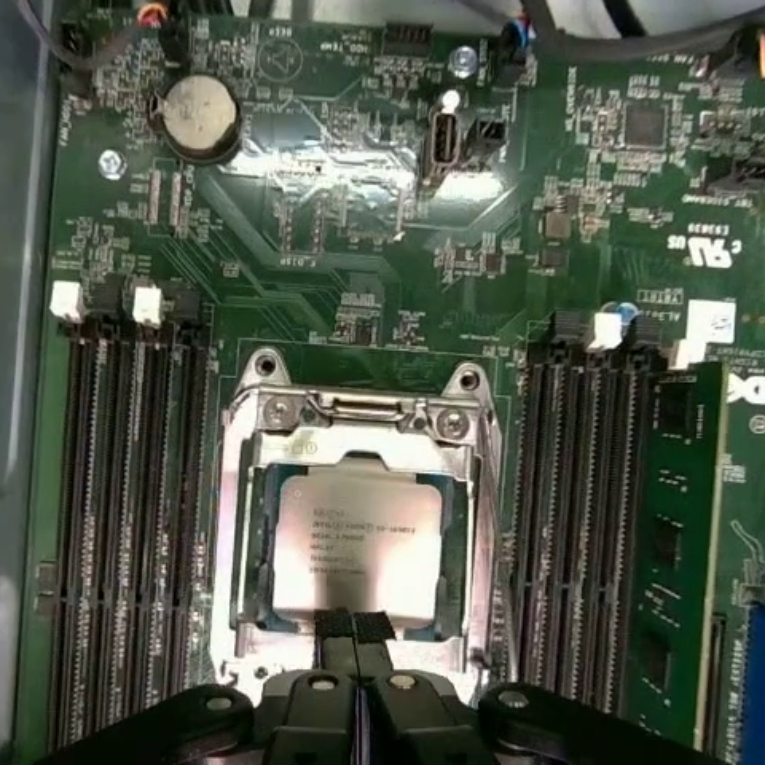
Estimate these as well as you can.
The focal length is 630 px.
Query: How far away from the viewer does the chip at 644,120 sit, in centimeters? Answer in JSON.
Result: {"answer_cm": 17.3}
